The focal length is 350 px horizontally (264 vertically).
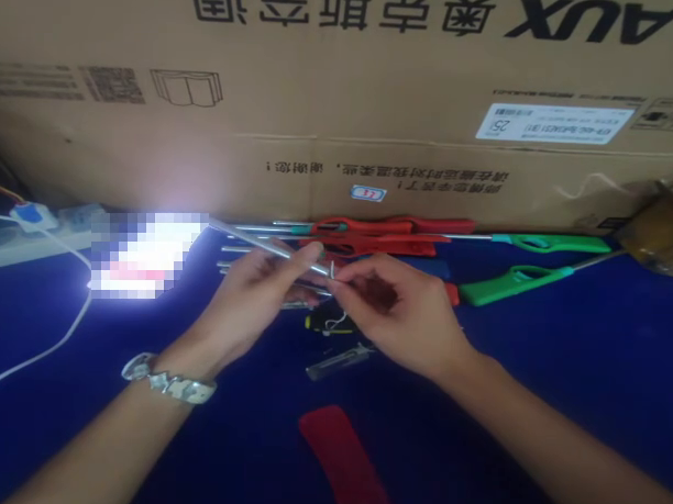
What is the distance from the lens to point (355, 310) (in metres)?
0.266

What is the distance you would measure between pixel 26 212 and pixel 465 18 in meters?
0.499

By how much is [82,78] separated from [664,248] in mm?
693

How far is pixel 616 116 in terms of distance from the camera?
0.344 meters

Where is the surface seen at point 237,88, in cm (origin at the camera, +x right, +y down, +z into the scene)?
(-9.2, -20.1, 30.8)

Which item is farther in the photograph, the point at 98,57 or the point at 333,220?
the point at 333,220

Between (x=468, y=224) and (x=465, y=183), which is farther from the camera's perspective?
(x=468, y=224)

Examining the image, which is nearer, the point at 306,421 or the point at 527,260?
the point at 306,421

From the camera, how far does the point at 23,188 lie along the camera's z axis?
1.381 ft

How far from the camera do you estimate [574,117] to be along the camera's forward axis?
0.345 meters

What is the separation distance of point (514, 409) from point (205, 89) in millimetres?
413

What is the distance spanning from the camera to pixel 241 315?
250 mm

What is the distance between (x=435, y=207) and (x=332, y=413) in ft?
1.063

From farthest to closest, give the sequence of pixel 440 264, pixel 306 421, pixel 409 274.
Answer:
1. pixel 440 264
2. pixel 306 421
3. pixel 409 274

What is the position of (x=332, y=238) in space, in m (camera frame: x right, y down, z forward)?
(-0.005, -0.023, 0.436)

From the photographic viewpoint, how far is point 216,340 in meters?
0.241

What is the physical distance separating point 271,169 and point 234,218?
0.123m

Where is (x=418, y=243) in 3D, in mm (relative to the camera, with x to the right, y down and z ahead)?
(103, -14, 447)

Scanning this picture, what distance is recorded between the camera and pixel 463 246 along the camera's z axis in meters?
0.457

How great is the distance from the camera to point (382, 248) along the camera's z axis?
433 millimetres

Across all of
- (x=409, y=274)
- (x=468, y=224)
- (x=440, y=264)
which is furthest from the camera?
(x=468, y=224)

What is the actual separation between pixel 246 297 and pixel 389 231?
256mm

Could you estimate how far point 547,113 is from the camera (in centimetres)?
34.0
